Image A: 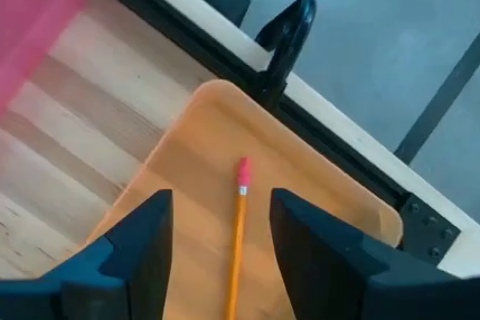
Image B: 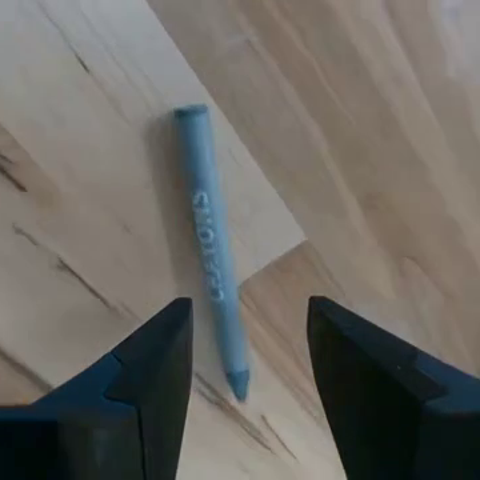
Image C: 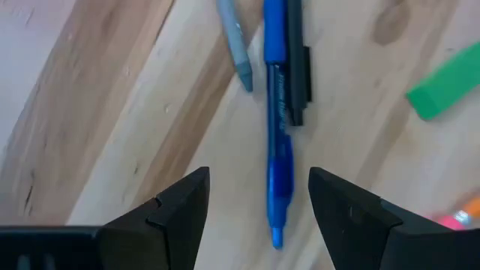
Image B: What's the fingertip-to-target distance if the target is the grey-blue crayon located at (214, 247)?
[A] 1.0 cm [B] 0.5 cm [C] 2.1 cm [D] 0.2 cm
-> [C]
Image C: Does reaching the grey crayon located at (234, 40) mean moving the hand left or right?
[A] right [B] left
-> [B]
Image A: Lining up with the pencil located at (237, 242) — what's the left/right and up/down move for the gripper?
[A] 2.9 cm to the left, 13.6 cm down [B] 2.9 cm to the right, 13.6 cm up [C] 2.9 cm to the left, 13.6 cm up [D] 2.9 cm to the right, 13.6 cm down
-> [D]
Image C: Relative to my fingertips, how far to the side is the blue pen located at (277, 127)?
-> 0.8 cm to the right
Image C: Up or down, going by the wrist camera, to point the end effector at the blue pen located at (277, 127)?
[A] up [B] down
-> [A]
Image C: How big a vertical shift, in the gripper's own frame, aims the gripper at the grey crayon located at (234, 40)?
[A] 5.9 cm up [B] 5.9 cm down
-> [A]
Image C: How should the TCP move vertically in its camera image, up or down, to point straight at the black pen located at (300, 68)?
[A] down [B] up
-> [B]
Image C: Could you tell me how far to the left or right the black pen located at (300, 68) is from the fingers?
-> 1.9 cm to the right
